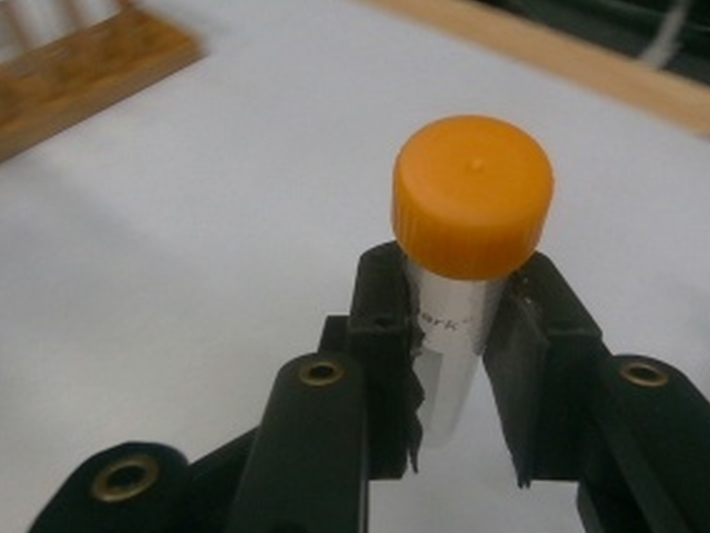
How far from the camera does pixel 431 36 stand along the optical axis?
41.3 centimetres

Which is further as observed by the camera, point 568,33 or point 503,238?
point 568,33

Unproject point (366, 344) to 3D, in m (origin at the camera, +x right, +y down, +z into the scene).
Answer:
(0.002, 0.011, 0.075)

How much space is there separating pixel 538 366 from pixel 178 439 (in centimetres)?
18.6

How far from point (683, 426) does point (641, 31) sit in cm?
192.3

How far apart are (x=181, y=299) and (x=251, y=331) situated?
4.0 centimetres

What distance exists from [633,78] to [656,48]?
130.7cm

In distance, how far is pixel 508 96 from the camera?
0.36 metres

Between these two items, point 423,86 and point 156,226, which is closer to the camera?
point 156,226

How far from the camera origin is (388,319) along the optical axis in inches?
3.04

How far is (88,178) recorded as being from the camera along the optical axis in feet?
1.03

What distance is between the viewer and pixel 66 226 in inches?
11.53

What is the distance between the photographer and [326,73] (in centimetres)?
38.1

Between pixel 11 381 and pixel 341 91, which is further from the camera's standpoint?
pixel 341 91

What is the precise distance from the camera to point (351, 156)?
327 mm

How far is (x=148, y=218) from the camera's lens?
29.6cm

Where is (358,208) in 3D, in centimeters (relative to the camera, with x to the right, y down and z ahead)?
(0.3, -3.2, 30.0)

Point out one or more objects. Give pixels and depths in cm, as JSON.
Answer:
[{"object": "orange cap", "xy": [473, 193], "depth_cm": 5.3}]
